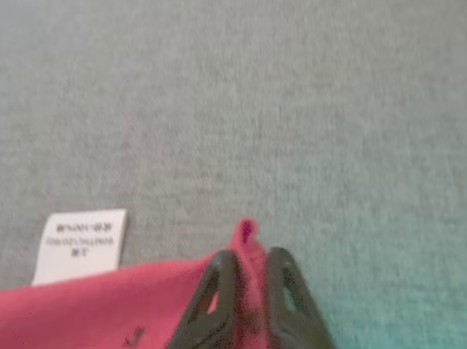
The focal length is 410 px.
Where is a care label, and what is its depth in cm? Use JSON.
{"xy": [79, 246], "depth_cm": 12.5}
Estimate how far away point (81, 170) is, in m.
0.140
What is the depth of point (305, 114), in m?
0.138
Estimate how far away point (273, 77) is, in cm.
14.9
